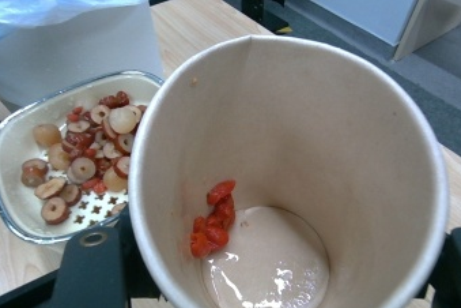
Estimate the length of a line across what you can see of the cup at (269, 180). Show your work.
Physical span ≈ 7.5 cm
Endpoints: (129, 180), (445, 180)
Span in pixels = 445 - 129 = 316 px
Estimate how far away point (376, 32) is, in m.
1.490
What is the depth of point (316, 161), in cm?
14.3
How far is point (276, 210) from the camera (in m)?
0.180
